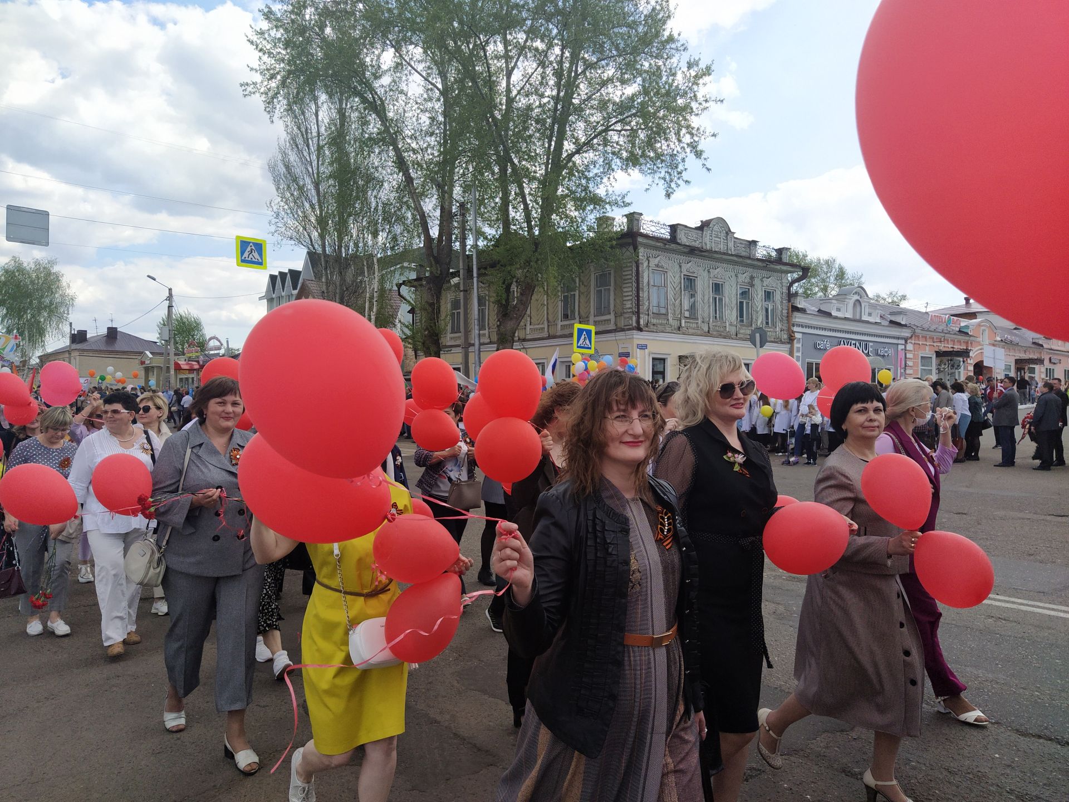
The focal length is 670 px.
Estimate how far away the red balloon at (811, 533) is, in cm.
252.1
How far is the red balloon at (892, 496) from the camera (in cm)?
260.5
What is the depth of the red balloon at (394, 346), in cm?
388.7
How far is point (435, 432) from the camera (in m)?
4.36
